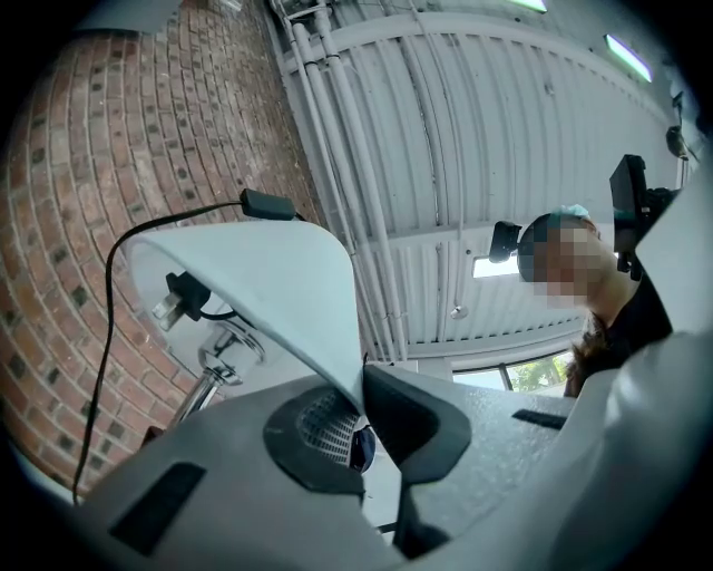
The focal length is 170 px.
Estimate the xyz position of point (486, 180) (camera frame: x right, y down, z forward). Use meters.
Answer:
(1.188, -0.949, 1.186)

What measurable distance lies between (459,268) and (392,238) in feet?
2.812

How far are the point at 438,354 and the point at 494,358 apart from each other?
922mm

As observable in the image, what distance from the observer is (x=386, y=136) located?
1.183 m

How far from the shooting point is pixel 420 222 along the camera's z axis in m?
1.562

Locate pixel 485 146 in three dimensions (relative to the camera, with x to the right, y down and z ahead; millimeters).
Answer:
(1124, -1201, 1021)

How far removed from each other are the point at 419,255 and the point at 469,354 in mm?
1823

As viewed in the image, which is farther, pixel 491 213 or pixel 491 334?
pixel 491 334

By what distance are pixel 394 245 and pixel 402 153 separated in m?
0.856

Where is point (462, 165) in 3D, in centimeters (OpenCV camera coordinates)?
(93.7, -104.4, 117.6)

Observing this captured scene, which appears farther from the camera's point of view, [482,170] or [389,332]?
[389,332]

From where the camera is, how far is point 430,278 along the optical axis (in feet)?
6.185

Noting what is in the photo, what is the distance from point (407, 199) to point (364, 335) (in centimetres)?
161.5

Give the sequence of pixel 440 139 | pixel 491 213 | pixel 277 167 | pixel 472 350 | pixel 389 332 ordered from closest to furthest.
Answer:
pixel 277 167
pixel 440 139
pixel 491 213
pixel 389 332
pixel 472 350

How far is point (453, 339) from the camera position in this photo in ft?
7.841

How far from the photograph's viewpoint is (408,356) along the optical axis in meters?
2.465

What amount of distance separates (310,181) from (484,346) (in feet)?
10.037

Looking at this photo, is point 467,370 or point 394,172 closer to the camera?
point 394,172

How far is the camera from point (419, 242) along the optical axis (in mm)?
1523

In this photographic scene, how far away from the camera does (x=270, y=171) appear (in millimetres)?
729

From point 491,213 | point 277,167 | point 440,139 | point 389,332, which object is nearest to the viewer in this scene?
point 277,167

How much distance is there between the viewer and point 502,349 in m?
2.066

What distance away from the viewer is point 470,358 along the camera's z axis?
7.123 ft
